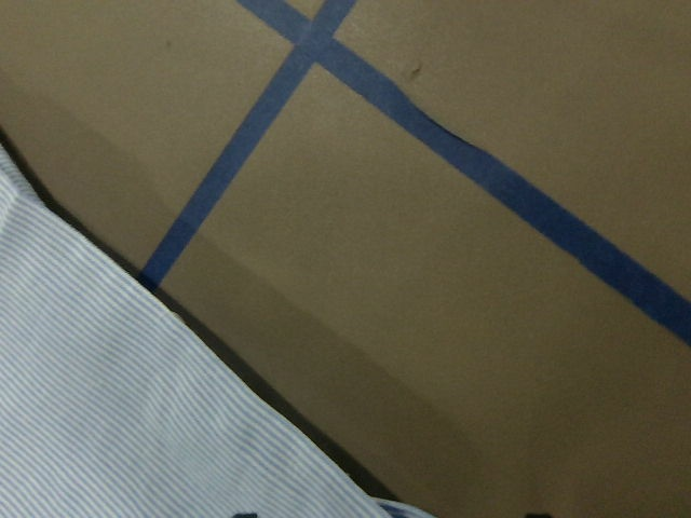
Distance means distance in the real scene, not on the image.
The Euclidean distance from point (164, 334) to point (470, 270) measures 109 millimetres.
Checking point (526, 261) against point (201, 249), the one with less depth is point (526, 261).
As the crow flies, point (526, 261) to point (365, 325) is 55 millimetres.
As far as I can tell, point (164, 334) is 180 millimetres from the camera.
